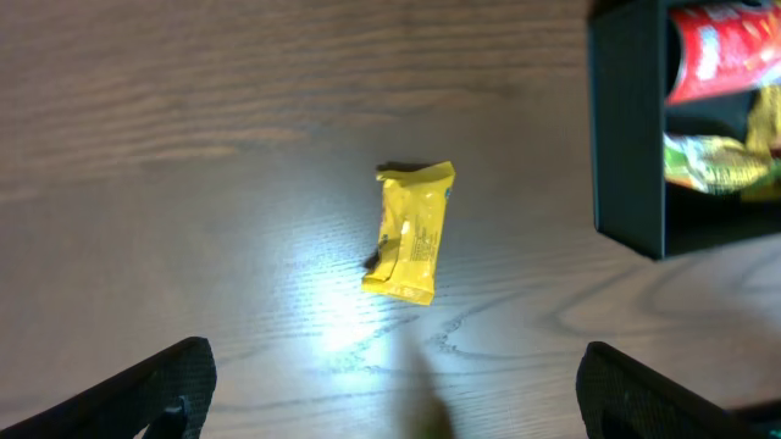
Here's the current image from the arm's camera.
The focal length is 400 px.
[request] Do you know how far the fingertips are from the red can?
[reply] 31.8 cm
[request] Estimate how much forward motion is left before the fingertips draw level with the yellow snack packet at column 416, row 190.
[reply] 22.3 cm
[request] Left or right of the claw is the yellow snack packet at column 416, row 190?
[reply] Right
